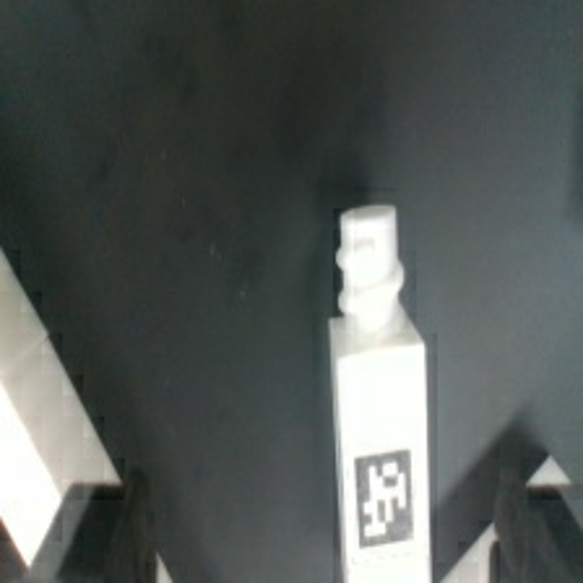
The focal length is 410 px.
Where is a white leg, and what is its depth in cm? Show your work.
Pixel: (381, 417)
Opposite edges: (335, 396), (426, 393)
Span in pixels = √((426 - 335)² + (396 - 393)²) = 91 px
Real span ≈ 3.2 cm
Depth = focal length × real span / span in pixels = 410 × 3.2 / 91 = 14.4 cm
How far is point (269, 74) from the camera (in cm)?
15.7
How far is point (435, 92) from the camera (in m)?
0.158
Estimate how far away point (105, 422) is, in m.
0.173
